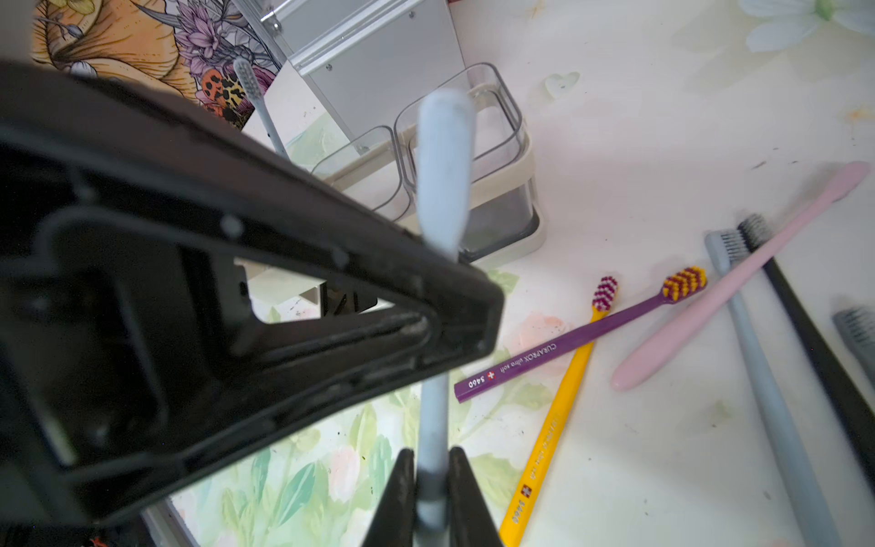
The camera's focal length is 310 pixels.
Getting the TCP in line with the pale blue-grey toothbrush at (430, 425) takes 0.000 m to the left and 0.019 m up.
